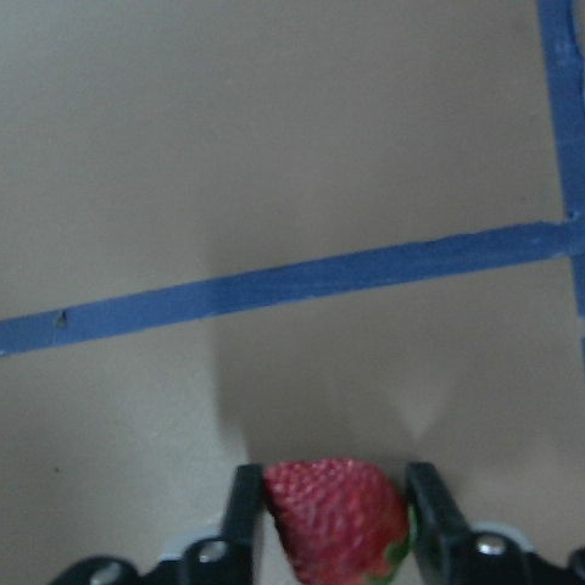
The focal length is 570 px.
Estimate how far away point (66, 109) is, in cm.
14.8
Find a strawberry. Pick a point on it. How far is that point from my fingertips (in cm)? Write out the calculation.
Where the fingertips would meet: at (336, 498), depth ≈ 16.0 cm
Strawberry: at (338, 511), depth ≈ 13.4 cm
Ahead = object depth - fingertip depth = 13.4 - 16.0 = -2.6 cm
Right of the fingertips ≈ -0.1 cm
Down from the fingertips ≈ -0.6 cm
Straight-line distance = sqrt(ahead^2 + right^2 + down^2) = sqrt((-2.6)^2 + (-0.1)^2 + (-0.6)^2) = 2.7 cm
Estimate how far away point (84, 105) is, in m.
0.148
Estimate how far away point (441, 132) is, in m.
0.141
